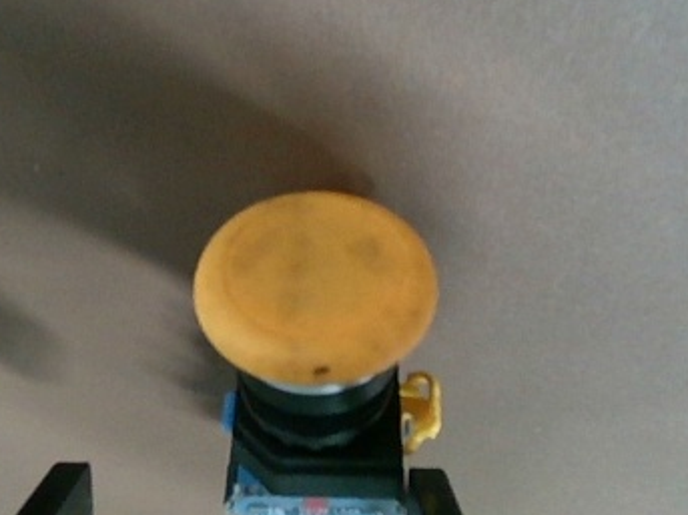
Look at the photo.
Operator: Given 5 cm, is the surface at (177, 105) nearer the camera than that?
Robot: nope
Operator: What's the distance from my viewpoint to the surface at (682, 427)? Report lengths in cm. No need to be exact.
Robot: 19 cm
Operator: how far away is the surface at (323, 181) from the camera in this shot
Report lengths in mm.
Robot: 136 mm
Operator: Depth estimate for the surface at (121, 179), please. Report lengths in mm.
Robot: 136 mm
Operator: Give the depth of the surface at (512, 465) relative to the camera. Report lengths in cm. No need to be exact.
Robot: 20 cm
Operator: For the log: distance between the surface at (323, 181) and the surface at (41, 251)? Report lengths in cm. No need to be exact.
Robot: 6 cm
